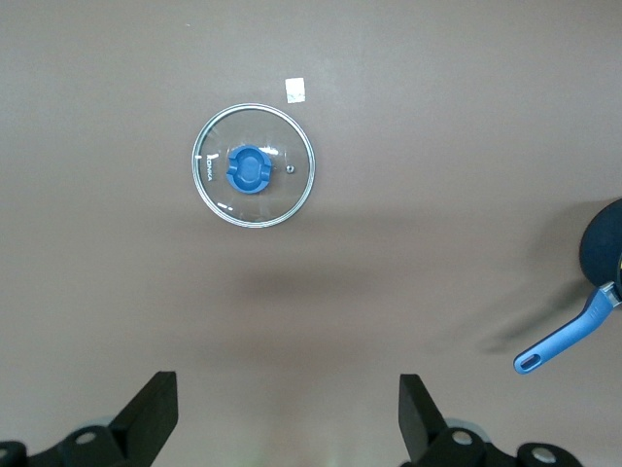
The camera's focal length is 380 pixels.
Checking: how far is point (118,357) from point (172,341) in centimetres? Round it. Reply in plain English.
A straight line from point (118,357) to point (172,341) would be 10 cm long.
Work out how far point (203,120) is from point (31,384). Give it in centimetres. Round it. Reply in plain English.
The vector from point (203,120) to point (31,384) has a length of 54 cm.
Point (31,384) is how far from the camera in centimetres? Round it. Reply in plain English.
Point (31,384) lies at roughly 63 cm from the camera.
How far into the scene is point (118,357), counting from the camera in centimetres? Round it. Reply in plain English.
The camera is separated from point (118,357) by 62 cm.
